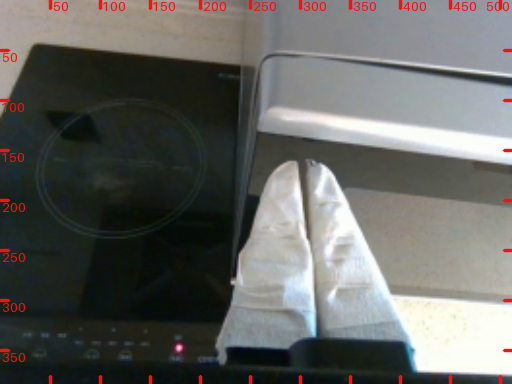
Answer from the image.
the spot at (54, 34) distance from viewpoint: 46.3 centimeters.
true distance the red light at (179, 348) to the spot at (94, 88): 31.8 centimeters.
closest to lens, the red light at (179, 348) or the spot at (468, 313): The red light at (179, 348).
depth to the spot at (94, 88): 42.6 centimeters.
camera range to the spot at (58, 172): 37.6 centimeters.
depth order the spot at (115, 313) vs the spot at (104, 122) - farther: The spot at (104, 122).
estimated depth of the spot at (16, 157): 38.2 centimeters.
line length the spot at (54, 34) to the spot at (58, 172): 21.5 centimeters.
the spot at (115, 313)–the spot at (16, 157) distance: 20.8 centimeters.
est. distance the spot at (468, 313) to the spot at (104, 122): 46.7 centimeters.
